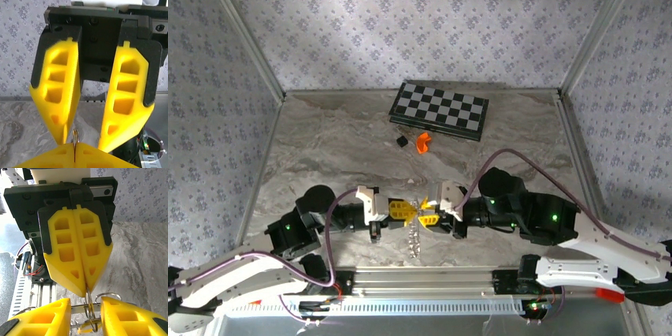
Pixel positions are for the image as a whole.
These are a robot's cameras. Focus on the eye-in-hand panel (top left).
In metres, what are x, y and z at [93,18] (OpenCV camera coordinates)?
(0.006, -0.045, 0.122)

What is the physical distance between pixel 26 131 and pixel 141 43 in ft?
1.849

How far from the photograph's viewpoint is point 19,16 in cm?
67.3

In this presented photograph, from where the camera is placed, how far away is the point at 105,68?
0.156m

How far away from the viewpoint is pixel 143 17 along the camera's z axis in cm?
12.0

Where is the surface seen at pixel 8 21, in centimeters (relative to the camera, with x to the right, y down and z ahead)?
(-30.0, -24.8, 68.4)

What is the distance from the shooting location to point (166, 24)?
12.9cm

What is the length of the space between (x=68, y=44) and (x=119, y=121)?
0.057 meters

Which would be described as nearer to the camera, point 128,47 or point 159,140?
point 128,47

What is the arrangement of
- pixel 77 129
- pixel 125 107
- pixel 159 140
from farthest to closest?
pixel 77 129 → pixel 159 140 → pixel 125 107

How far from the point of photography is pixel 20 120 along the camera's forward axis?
0.642 metres

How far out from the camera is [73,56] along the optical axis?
0.111 meters

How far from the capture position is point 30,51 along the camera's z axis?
735mm

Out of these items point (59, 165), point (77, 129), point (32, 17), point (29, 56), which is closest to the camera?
point (59, 165)

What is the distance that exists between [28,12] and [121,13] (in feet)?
2.048

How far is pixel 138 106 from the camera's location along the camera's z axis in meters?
0.098

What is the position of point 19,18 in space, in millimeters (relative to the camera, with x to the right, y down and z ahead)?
(-254, -256, 676)

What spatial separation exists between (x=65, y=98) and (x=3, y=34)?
0.717m

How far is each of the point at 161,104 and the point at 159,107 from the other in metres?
0.021

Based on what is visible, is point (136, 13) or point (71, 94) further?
point (136, 13)

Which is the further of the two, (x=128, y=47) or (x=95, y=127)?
(x=95, y=127)

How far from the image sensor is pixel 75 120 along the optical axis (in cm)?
63.0

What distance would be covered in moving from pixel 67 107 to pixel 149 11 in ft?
0.292
